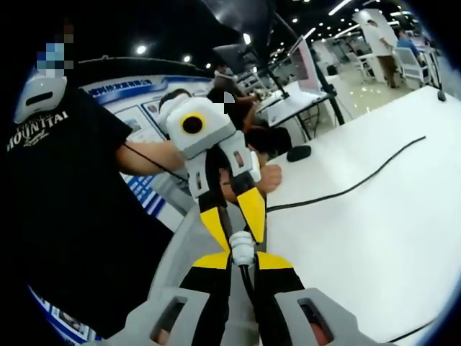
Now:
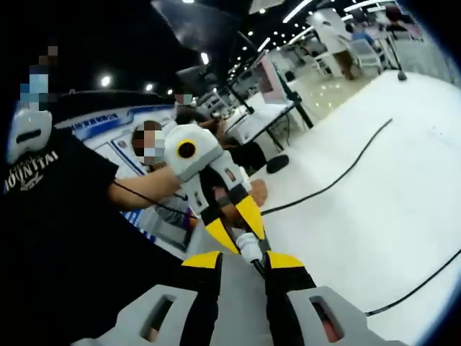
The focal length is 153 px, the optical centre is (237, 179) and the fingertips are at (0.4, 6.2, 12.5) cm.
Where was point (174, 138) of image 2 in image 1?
[180, 110]
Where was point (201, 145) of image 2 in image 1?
[209, 122]
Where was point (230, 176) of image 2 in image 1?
[238, 160]
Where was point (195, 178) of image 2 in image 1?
[201, 156]
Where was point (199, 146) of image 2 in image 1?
[207, 122]
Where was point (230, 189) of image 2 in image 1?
[235, 176]
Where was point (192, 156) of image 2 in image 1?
[198, 132]
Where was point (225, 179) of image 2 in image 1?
[231, 164]
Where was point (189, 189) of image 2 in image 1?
[192, 168]
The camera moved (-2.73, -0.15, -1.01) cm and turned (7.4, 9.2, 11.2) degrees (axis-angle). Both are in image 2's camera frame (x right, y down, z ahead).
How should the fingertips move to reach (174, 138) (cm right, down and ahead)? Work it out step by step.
In image 1: (180, 110)
Lens distortion: too large to triangulate
Depth by eye ≈ 17.2 cm
Right of the camera ≈ -7.7 cm
Down from the camera ≈ -5.1 cm
From the fingertips = (right, down, depth) - fingertips = (-7.7, -5.1, 17.2) - (0.4, 6.2, 12.5) = (-8.1, -11.3, 4.7) cm
Between the fingers? no
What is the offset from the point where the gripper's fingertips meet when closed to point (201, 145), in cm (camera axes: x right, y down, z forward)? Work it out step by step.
In image 1: (209, 122)
Lens distortion: small
Corrected for the turn = (209, 122) rotated by (-7.4, -9.2, -11.2) degrees = (175, 150)
Shift in x = 175 - 201 = -26 px
Pixels from centre = 175 - 237 = -62 px
Depth = (focal length × move right - pixels from centre × move ahead) / shift = (153 × (-2.73) - (-62) × (-1.01)) / (-26) = (-417.69 - 62.62) / (-26) = -480.31 / (-26) = 18.5 cm
Right of the camera ≈ -4.5 cm
Down from the camera ≈ -4.2 cm
From the fingertips = (right, down, depth) - fingertips = (-4.5, -4.2, 18.5) - (0.4, 6.2, 12.5) = (-4.9, -10.4, 6.0) cm
Between the fingers? no
